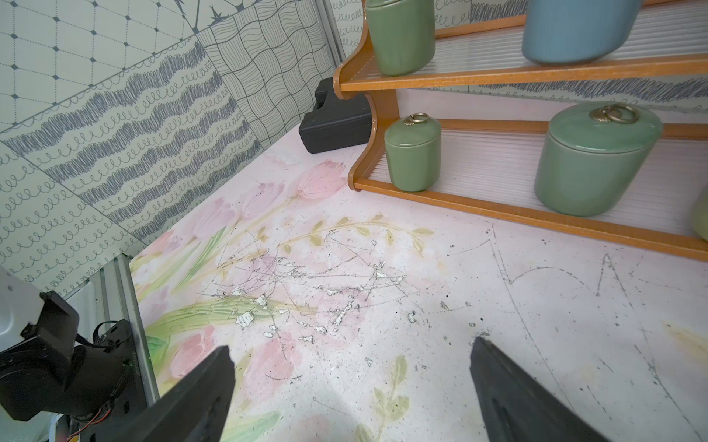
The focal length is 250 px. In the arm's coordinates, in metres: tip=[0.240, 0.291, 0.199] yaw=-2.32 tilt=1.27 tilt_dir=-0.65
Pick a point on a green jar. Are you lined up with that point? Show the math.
Green jar: pixel (411, 137)
Going straight down, the gripper lands at: (409, 431)
Error right in the picture ≈ 0.056 m
Error up in the picture ≈ 0.258 m
Picture right, in the arm's axes = (cos(yaw), sin(yaw)) = (cos(-2.32), sin(-2.32)) = (-0.681, -0.732)
Picture up, in the arm's axes = (-sin(yaw), cos(yaw)) = (0.732, -0.681)
Move = error right × picture right + error up × picture up = 0.056 × (-0.681, -0.732) + 0.258 × (0.732, -0.681) = (0.151, -0.217) m
New position = tip + move = (0.240, 0.291) + (0.151, -0.217) = (0.391, 0.074) m
Length of the move = √(0.151² + (-0.217)²) = 0.264 m
Lined up (within 0.02 m)? 0.264 ≥ 0.02, so no
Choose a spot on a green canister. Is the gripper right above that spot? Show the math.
Green canister: pixel (601, 137)
Going straight down, the gripper lands at: (409, 431)
Error right in the picture ≈ 0.212 m
Error up in the picture ≈ 0.176 m
Picture right, in the arm's axes = (cos(yaw), sin(yaw)) = (cos(-2.32), sin(-2.32)) = (-0.681, -0.732)
Picture up, in the arm's axes = (-sin(yaw), cos(yaw)) = (0.732, -0.681)
Move = error right × picture right + error up × picture up = 0.212 × (-0.681, -0.732) + 0.176 × (0.732, -0.681) = (-0.016, -0.275) m
New position = tip + move = (0.240, 0.291) + (-0.016, -0.275) = (0.224, 0.016) m
Length of the move = √((-0.016)² + (-0.275)²) = 0.275 m
Lined up (within 0.02 m)? 0.275 ≥ 0.02, so no
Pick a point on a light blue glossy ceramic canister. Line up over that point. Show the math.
Light blue glossy ceramic canister: pixel (573, 31)
Going straight down, the gripper lands at: (409, 431)
Error right in the picture ≈ 0.184 m
Error up in the picture ≈ 0.204 m
Picture right, in the arm's axes = (cos(yaw), sin(yaw)) = (cos(-2.32), sin(-2.32)) = (-0.681, -0.732)
Picture up, in the arm's axes = (-sin(yaw), cos(yaw)) = (0.732, -0.681)
Move = error right × picture right + error up × picture up = 0.184 × (-0.681, -0.732) + 0.204 × (0.732, -0.681) = (0.024, -0.274) m
New position = tip + move = (0.240, 0.291) + (0.024, -0.274) = (0.264, 0.017) m
Length of the move = √(0.024² + (-0.274)²) = 0.275 m
Lined up before the move (within 0.02 m)? 0.275 ≥ 0.02, so no
